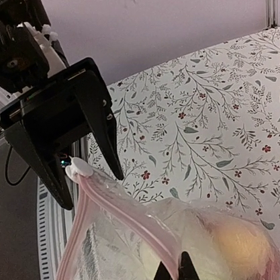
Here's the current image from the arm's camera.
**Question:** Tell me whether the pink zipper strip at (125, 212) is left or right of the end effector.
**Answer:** left

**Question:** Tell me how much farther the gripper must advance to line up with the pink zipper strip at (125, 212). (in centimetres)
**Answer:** 1.4 cm

